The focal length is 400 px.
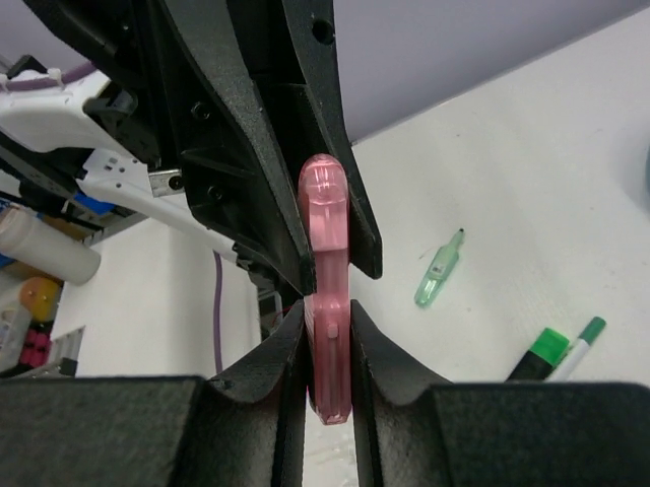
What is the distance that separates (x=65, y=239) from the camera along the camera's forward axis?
0.777 m

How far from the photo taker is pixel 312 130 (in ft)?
0.390

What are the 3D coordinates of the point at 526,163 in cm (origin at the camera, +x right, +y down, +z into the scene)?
(26.3, -11.7, 53.9)

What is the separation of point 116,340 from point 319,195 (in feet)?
2.401

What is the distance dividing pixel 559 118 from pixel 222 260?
561 millimetres

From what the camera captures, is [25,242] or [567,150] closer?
[567,150]

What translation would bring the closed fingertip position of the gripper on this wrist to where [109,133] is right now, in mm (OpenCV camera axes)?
(-163, -103, 141)

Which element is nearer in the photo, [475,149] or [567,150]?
[567,150]

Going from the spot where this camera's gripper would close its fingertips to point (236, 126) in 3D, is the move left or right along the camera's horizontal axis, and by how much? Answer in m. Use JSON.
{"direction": "left", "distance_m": 0.025}

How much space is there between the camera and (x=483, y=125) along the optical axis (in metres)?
0.603

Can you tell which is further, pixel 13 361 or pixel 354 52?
pixel 13 361

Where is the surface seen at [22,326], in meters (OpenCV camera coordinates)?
(-1.560, 0.385, 1.985)

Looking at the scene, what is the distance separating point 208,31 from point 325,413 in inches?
4.39

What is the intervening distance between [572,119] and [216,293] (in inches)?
23.06

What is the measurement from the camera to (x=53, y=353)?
0.752 metres

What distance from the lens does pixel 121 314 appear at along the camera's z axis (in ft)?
2.401

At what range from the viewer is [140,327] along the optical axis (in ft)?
2.268

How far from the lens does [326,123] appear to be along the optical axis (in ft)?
0.380

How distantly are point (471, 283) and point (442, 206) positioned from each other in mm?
127

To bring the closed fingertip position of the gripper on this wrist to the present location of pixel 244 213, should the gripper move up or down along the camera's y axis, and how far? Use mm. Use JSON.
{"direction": "up", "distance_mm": 30}

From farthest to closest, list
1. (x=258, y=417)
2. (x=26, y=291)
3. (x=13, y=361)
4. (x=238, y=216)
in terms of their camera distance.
1. (x=26, y=291)
2. (x=13, y=361)
3. (x=238, y=216)
4. (x=258, y=417)

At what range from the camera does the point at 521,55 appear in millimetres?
666

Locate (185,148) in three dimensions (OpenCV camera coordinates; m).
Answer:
(-0.053, -0.037, 0.144)

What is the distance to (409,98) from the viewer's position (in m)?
0.702

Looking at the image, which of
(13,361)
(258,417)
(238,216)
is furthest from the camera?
(13,361)

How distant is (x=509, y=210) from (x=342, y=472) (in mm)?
375

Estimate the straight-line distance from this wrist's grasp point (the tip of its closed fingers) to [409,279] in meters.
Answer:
0.391
